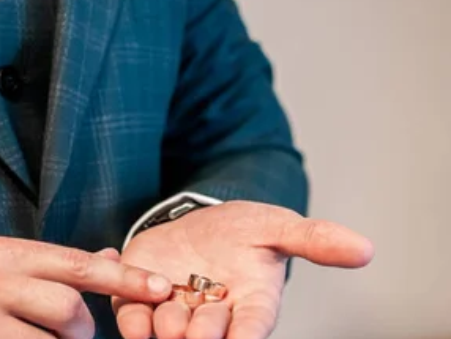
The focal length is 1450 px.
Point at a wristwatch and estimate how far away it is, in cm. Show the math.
Position in the image: (171, 212)
Opposite edges: (123, 242), (218, 199)
Apparent size = √((218 − 123)² + (242 − 199)²) = 104 px
Actual size ≈ 6.2 cm
Depth = focal length × actual size ÷ apparent size = 1450 × 6.2 ÷ 104 = 86.4 cm
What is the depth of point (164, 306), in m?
0.74
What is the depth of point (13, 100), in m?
0.83
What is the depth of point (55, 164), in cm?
81.4
